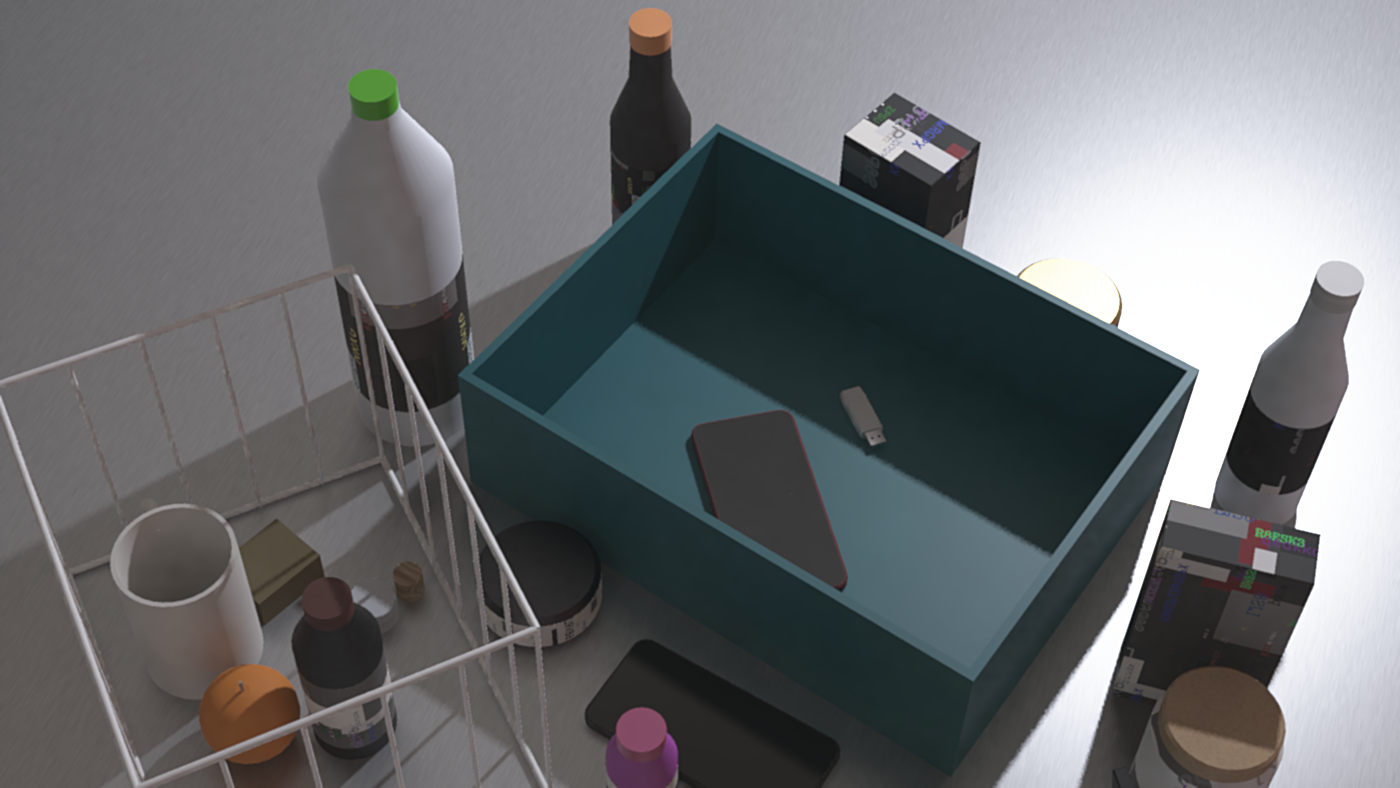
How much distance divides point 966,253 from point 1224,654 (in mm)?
337

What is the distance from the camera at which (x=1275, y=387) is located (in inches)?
53.06

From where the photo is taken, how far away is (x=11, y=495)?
1.450 meters

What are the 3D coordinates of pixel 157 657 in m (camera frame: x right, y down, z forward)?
(-0.348, 0.169, 1.316)

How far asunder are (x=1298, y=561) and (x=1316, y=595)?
20.8cm

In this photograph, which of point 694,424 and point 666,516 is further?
point 694,424

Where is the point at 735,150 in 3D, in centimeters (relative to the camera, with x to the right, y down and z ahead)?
(2.6, -18.1, 152.3)

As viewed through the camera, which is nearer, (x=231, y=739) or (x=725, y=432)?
(x=231, y=739)

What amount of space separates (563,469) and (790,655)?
19.4 centimetres

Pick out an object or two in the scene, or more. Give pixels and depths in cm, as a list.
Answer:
- phone [769,490]: 145.0 cm

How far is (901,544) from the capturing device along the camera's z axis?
143.3 cm

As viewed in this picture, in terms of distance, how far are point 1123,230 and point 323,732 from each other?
0.745 metres

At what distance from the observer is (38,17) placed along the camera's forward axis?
1.765m

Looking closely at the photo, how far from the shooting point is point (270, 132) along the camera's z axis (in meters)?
1.682

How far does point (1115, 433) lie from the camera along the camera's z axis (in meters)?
1.472

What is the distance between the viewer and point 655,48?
4.685 feet

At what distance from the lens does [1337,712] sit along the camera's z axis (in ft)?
4.457

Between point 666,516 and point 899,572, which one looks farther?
point 899,572
